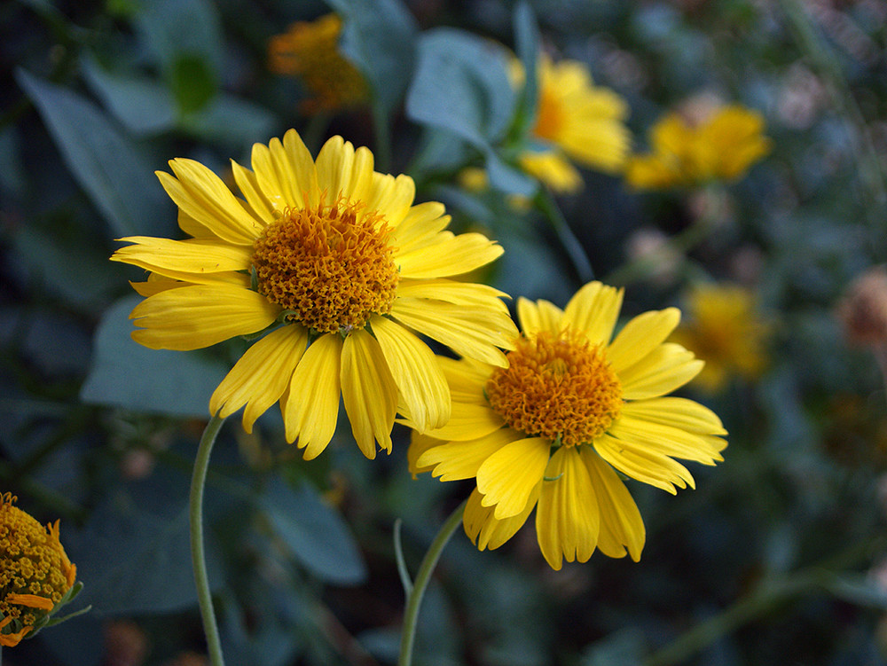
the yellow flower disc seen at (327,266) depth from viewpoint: 120 mm
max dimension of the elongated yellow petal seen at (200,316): 15 mm
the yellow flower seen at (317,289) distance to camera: 119 mm
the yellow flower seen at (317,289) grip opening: 44 mm
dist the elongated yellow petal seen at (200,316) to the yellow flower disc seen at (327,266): 17 mm
